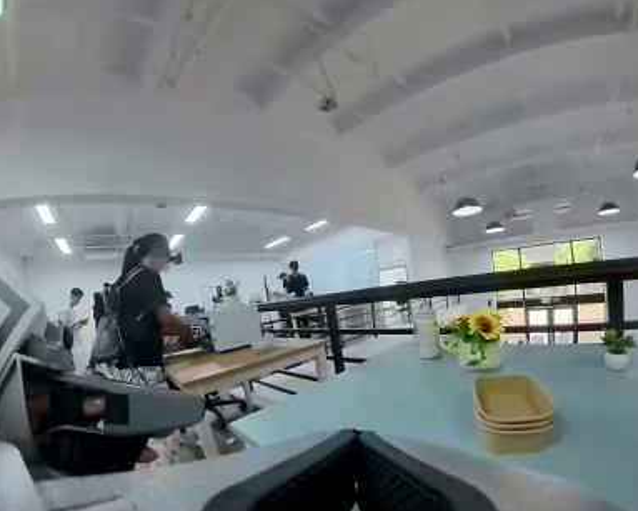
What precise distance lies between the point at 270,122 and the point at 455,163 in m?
3.389

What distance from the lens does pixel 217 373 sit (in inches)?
39.39

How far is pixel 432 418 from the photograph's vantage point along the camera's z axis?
1.214 feet

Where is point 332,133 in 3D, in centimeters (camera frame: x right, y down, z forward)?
(17.6, -196.3, 402.0)

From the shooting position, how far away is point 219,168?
9.962 feet

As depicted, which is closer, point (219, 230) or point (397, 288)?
point (397, 288)

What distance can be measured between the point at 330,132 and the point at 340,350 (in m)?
3.587

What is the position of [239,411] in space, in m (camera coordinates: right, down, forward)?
(-0.828, 1.476, 2.133)

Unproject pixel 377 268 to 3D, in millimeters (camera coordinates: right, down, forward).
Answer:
(1343, 289, 5764)

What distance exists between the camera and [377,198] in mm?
4774

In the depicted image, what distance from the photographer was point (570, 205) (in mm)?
3949

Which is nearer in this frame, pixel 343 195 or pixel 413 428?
pixel 413 428

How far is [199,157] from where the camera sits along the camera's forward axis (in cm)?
288.9

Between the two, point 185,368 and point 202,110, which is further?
point 202,110

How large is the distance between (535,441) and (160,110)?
3.758m

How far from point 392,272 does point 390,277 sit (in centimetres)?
12.2

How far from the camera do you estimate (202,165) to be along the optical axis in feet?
9.549

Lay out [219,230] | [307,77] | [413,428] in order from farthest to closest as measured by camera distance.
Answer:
[219,230] → [307,77] → [413,428]

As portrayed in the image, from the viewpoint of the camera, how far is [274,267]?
631.2cm

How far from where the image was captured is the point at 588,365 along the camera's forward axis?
1.233ft

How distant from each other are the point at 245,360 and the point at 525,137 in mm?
5082

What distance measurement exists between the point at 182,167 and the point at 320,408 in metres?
3.047

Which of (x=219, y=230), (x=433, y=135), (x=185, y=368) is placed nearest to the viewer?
(x=185, y=368)
